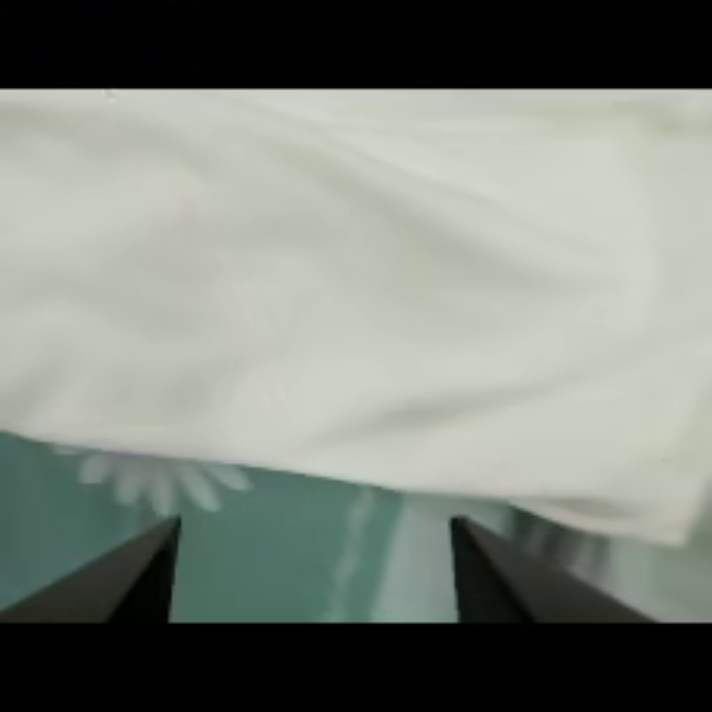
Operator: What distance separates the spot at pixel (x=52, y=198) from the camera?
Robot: 0.366 m
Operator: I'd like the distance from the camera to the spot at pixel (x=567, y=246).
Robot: 0.349 m
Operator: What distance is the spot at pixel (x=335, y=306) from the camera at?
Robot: 0.375 m
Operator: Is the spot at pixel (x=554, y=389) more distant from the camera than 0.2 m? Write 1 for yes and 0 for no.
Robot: 1
